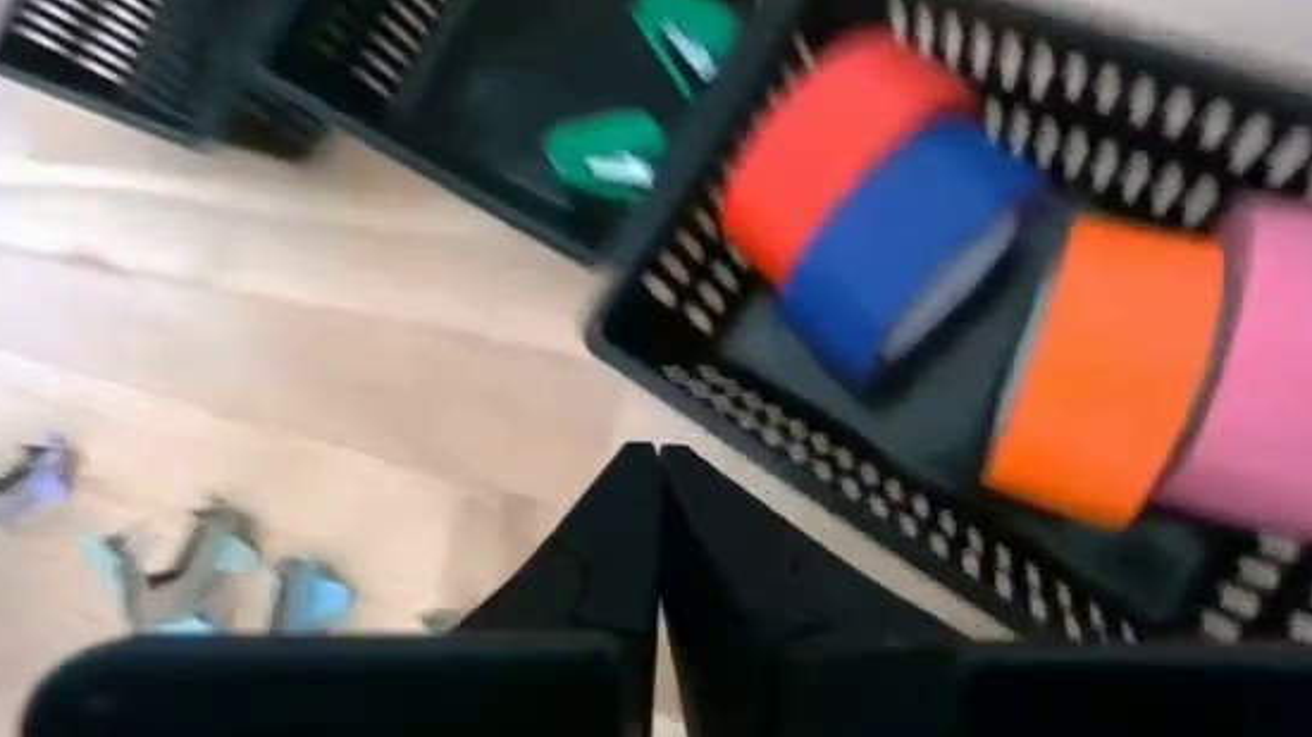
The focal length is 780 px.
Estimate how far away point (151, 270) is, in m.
0.333
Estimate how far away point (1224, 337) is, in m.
0.136
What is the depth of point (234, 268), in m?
0.313
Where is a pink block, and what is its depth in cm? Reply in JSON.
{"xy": [1265, 478], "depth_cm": 13.3}
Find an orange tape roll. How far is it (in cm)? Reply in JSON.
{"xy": [1115, 351], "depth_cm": 14.0}
